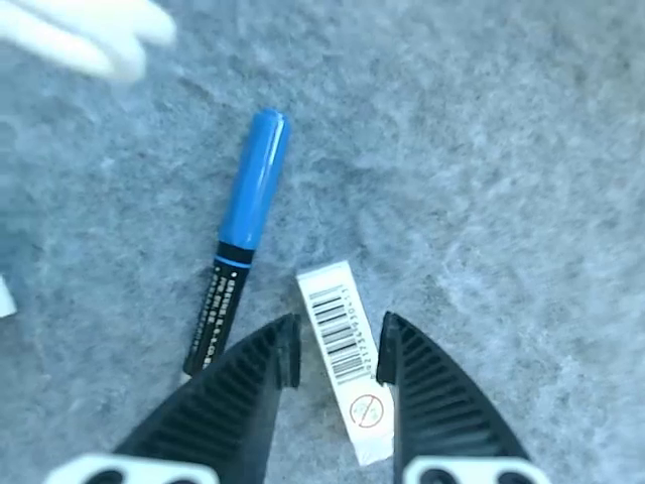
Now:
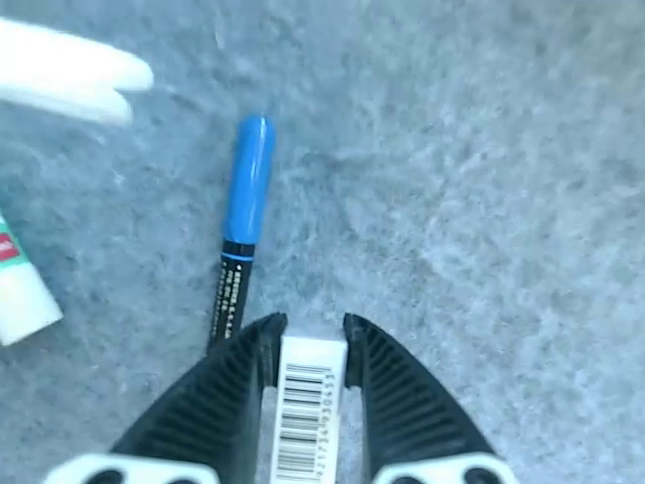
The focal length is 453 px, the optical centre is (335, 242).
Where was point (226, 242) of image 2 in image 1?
[222, 245]
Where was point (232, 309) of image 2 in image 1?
[220, 321]
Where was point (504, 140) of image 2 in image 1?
[536, 168]
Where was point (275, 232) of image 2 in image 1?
[278, 241]
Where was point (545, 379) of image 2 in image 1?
[561, 436]
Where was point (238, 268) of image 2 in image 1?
[232, 276]
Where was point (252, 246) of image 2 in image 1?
[251, 252]
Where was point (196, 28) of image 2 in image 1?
[218, 10]
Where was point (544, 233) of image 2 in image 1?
[572, 272]
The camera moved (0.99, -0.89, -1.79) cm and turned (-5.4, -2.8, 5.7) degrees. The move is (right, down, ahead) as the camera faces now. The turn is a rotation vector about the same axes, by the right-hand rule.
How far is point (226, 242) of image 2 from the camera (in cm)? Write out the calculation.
Match in image 1: (222, 245)
Lens distortion: small
With the camera's turn undone = (222, 245) rotated by (5.4, 2.8, -5.7) degrees = (244, 213)
Shift in y = 213 - 242 = -29 px
Pixels from centre = 213 - 242 = -29 px
Depth = (focal length × move down - pixels from centre × move ahead) / shift = (453 × (-0.89) - (-29) × (-1.79)) / (-29) = (-403.17 - 51.91) / (-29) = -455.08 / (-29) = 15.7 cm
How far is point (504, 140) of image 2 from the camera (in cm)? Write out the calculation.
Match in image 1: (536, 168)
Lens distortion: small
With the camera's turn undone = (536, 168) rotated by (5.4, 2.8, -5.7) degrees = (557, 99)
Shift in x = 557 - 504 = 53 px
Pixels from centre = 557 - 335 = 222 px
Depth = (focal length × move right - pixels from centre × move ahead) / shift = (453 × 0.99 - 222 × (-1.79)) / 53 = (448.47 - (-397.38)) / 53 = 845.85 / 53 = 16.0 cm
